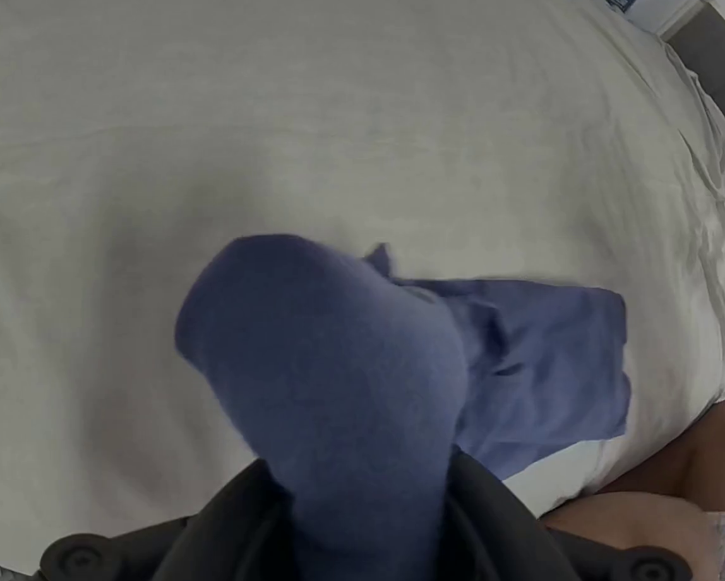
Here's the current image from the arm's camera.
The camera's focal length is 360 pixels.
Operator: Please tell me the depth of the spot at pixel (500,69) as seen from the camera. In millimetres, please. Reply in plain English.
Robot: From the viewpoint of this photo, the spot at pixel (500,69) is 361 mm away.
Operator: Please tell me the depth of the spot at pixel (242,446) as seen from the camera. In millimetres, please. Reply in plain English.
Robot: From the viewpoint of this photo, the spot at pixel (242,446) is 197 mm away.
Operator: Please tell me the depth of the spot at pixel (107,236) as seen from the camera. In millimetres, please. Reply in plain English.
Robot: From the viewpoint of this photo, the spot at pixel (107,236) is 203 mm away.
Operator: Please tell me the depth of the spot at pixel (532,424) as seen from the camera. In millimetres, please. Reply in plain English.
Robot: From the viewpoint of this photo, the spot at pixel (532,424) is 246 mm away.
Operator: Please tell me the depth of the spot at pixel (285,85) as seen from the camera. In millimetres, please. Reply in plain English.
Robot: From the viewpoint of this photo, the spot at pixel (285,85) is 270 mm away.
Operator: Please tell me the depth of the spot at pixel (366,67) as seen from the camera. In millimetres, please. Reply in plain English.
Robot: From the viewpoint of this photo, the spot at pixel (366,67) is 299 mm away.
